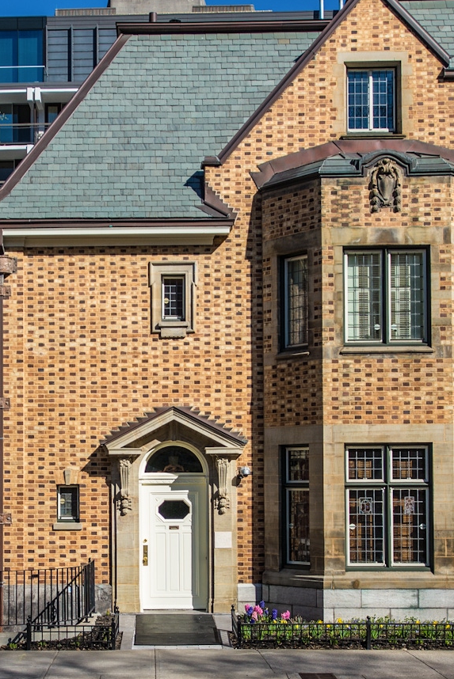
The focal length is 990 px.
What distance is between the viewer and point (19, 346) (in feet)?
59.9

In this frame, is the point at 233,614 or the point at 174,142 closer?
the point at 233,614

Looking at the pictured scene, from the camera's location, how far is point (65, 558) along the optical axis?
1775cm

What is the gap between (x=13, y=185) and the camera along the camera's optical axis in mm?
18871

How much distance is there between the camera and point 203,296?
18.6 metres

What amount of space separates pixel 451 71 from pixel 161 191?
228 inches

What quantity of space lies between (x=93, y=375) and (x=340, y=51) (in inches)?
299

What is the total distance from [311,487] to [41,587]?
17.0 feet

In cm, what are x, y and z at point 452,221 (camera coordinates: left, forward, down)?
(-388, 1759, -202)

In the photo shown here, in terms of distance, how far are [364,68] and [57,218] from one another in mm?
6432

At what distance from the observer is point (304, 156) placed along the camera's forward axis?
732 inches

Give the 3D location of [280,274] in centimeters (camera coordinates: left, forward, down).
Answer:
(-98, 1839, -119)

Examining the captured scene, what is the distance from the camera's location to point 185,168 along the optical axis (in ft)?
62.7

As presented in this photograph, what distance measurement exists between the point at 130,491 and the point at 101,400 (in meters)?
1.78

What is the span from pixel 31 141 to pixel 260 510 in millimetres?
40413

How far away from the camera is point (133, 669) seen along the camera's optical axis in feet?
44.1

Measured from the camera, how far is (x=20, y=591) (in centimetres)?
1748

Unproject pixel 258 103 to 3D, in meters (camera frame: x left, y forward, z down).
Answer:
(-0.61, 19.84, -4.62)

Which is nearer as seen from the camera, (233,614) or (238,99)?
(233,614)

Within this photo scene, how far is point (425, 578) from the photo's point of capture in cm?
1684
